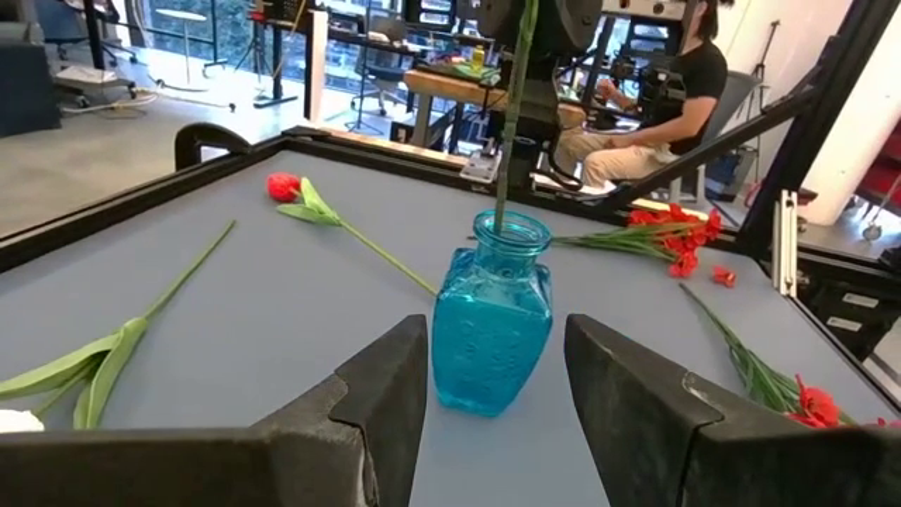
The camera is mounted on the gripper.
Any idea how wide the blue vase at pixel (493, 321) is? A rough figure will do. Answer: The real-world width of the blue vase at pixel (493, 321) is close to 6 cm.
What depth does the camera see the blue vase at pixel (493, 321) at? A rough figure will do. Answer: From the viewpoint of this photo, the blue vase at pixel (493, 321) is 26 cm away.
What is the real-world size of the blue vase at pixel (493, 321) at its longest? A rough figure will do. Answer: The estimated length of the blue vase at pixel (493, 321) is 13 cm.
